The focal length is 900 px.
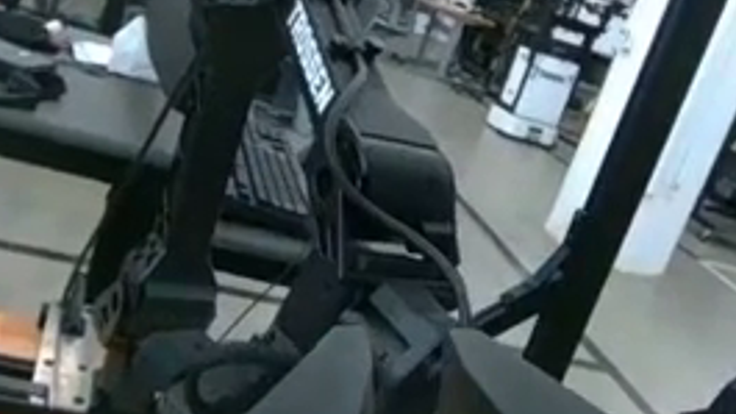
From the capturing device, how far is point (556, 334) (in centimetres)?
74.5

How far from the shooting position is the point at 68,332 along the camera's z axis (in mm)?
827

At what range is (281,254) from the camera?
3.475ft

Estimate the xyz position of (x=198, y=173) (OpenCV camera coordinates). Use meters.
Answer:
(-0.129, -0.025, 0.677)

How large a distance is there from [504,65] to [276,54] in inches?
182.22

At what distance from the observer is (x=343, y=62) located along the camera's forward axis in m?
0.544

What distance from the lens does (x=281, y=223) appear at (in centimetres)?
110.6

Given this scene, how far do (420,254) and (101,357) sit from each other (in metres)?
0.403

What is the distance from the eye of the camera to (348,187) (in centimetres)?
46.7

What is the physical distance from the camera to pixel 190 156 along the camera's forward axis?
68.3 centimetres

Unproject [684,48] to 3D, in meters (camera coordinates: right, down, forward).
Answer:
(0.223, -0.112, 0.648)

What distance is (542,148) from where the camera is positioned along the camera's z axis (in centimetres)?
523.9

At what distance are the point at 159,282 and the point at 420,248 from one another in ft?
0.981

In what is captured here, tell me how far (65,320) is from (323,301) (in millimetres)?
450

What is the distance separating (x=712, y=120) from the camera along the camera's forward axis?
375.9cm

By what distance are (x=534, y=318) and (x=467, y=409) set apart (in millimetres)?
698

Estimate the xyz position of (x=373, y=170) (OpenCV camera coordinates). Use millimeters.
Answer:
(2, -19, 475)
